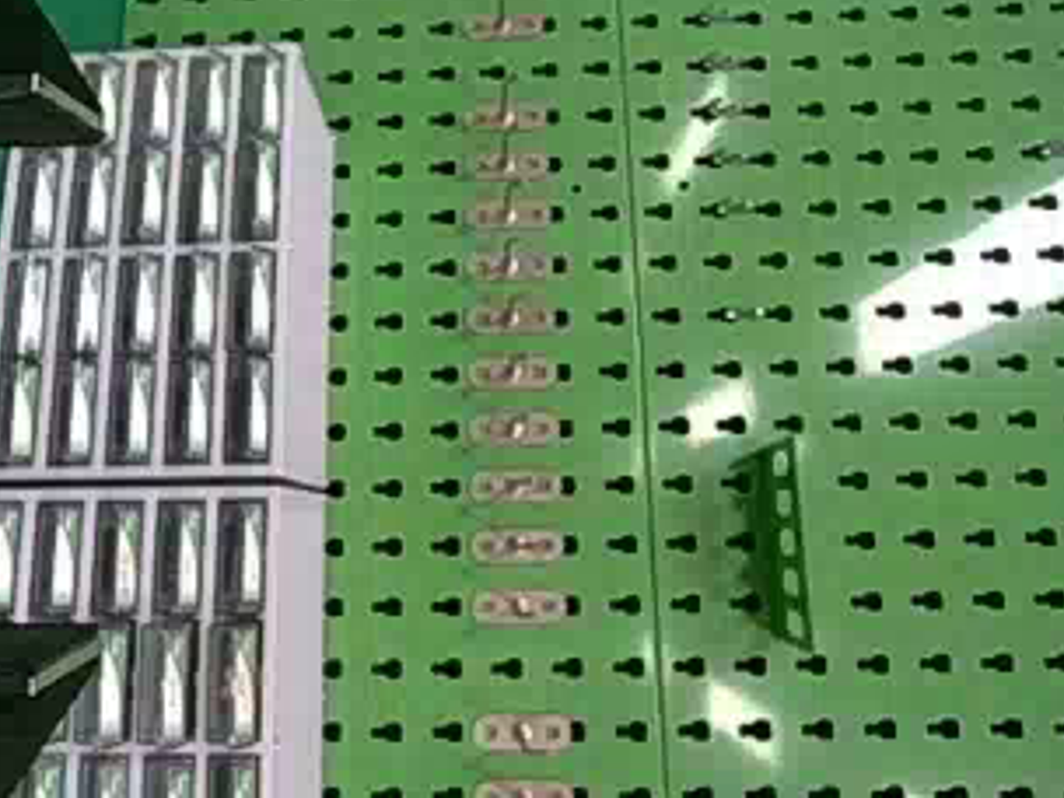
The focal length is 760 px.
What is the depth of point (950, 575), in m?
0.62
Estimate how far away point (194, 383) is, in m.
0.52
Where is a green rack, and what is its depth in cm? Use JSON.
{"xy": [782, 544], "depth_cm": 59.6}
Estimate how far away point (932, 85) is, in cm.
70.8
